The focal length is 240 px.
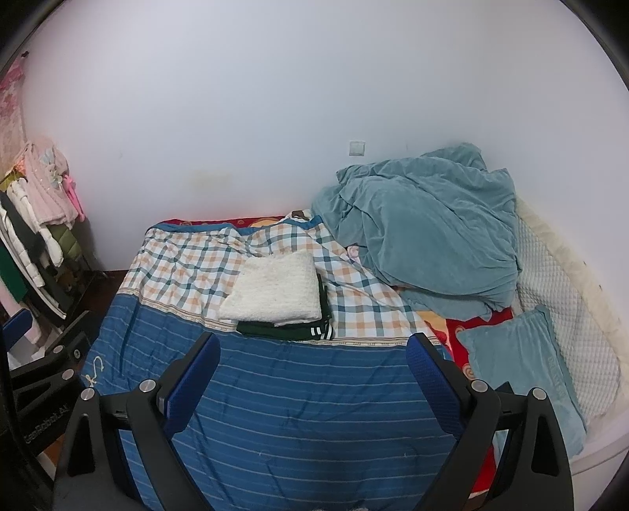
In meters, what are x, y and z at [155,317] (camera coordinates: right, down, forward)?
(-0.747, 0.202, 0.962)

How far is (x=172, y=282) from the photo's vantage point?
1.114 meters

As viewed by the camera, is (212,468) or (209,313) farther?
(209,313)

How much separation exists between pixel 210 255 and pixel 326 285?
0.661 metres

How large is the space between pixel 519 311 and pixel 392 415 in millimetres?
886

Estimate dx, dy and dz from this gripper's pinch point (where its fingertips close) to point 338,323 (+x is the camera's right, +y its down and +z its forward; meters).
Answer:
(0.098, 0.167, 0.864)

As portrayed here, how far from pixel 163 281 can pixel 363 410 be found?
1123mm

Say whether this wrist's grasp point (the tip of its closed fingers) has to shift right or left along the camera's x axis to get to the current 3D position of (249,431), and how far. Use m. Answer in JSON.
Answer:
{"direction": "left", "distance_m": 0.215}

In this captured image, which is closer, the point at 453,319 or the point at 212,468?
the point at 212,468

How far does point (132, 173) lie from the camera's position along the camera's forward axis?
3.927ft

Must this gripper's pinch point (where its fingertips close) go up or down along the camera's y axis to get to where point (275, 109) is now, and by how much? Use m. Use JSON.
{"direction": "up", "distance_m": 0.906}

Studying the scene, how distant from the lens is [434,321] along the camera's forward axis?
101.3 cm

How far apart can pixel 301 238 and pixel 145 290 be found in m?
0.912

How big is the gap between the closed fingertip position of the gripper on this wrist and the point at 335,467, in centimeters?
72.5

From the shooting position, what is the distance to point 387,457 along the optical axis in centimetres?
59.2

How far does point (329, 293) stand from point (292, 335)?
274 millimetres

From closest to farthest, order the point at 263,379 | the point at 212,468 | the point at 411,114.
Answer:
1. the point at 212,468
2. the point at 263,379
3. the point at 411,114

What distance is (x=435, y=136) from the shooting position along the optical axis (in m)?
1.165

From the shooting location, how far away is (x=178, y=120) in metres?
1.022

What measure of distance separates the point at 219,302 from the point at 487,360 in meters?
1.231

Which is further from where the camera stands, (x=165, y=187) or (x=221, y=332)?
(x=165, y=187)

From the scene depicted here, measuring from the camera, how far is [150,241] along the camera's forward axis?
4.297 ft

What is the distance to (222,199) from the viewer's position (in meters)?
1.452

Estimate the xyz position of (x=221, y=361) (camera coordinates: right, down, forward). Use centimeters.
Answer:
(-35.1, 33.1, 83.8)

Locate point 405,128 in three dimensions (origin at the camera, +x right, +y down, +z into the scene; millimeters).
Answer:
(523, -838, 1152)

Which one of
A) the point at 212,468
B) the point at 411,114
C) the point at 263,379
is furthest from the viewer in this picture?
the point at 411,114

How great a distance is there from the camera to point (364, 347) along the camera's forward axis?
0.912 m
